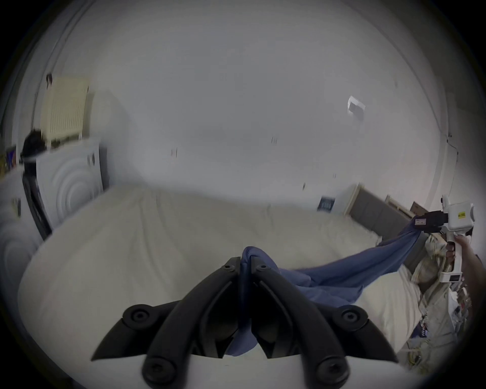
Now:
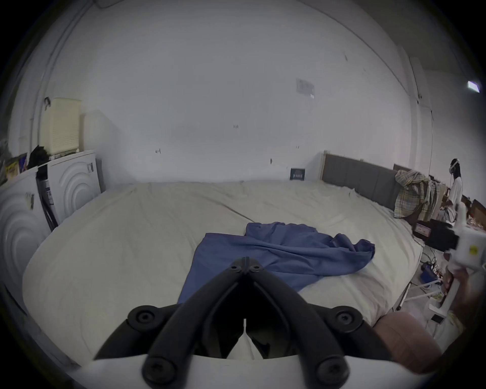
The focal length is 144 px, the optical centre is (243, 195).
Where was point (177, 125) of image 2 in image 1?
[202, 126]
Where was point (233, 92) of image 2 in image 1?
[277, 97]
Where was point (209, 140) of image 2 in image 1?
[239, 151]
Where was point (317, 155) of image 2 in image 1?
[350, 187]
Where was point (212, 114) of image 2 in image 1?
[248, 120]
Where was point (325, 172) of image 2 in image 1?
[355, 207]
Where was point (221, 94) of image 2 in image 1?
[263, 96]
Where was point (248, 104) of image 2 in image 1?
[292, 116]
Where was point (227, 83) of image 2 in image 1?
[272, 84]
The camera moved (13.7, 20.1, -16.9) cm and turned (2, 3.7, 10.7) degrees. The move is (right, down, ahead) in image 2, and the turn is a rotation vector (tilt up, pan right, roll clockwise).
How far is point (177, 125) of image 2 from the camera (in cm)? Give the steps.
Match in image 1: (202, 126)
Lens distortion: too large to triangulate
Depth by eye: about 99.0 cm
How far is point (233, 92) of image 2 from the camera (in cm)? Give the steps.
Match in image 1: (277, 97)
Lens distortion: too large to triangulate
Depth by eye: about 99.7 cm
